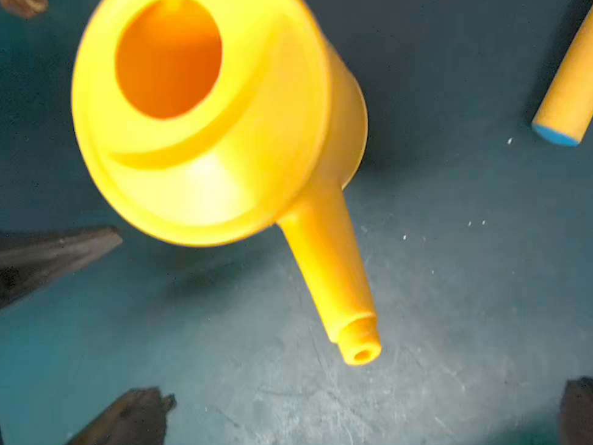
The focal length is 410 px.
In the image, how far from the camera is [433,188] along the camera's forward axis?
0.789 feet

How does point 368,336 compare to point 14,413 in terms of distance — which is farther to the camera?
point 14,413

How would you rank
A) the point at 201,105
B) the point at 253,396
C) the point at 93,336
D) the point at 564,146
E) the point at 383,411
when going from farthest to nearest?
the point at 93,336, the point at 253,396, the point at 383,411, the point at 564,146, the point at 201,105

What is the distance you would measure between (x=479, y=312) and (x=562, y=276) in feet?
0.166

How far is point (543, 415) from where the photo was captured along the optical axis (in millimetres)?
234

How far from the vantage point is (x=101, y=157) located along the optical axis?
15.8 cm

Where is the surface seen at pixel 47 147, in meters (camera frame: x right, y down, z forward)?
(-0.173, -0.051, 0.308)

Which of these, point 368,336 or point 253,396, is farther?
point 253,396

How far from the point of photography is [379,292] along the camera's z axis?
254 mm

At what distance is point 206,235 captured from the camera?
0.492ft

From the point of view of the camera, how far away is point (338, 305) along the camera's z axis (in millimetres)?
158

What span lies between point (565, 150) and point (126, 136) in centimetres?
22.5

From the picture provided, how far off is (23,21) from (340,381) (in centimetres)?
32.0

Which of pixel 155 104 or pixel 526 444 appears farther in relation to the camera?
pixel 526 444

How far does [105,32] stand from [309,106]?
0.079 meters

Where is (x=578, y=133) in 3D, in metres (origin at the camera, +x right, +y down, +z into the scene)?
(0.150, -0.044, 0.200)

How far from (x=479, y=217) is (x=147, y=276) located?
22.0 cm

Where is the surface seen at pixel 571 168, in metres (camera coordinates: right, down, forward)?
(0.159, -0.029, 0.219)

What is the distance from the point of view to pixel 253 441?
28.6cm

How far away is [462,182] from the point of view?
235 millimetres

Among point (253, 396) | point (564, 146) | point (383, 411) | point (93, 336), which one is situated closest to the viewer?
point (564, 146)

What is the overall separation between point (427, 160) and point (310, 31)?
0.443 ft

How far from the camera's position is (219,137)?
13.9cm
